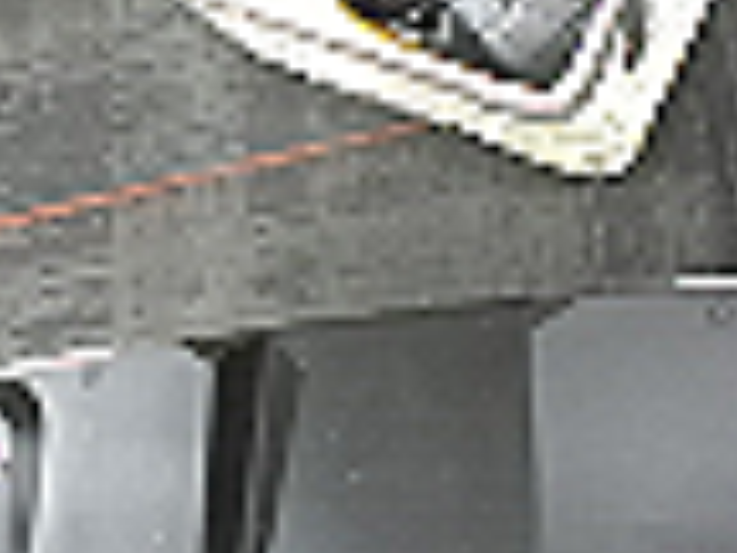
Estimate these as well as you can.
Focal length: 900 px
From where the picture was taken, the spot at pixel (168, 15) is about 925 mm away.
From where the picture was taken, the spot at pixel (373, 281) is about 788 mm away.
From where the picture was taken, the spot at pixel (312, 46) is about 692 mm away.
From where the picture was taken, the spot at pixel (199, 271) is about 866 mm away.
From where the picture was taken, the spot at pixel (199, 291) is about 863 mm away.
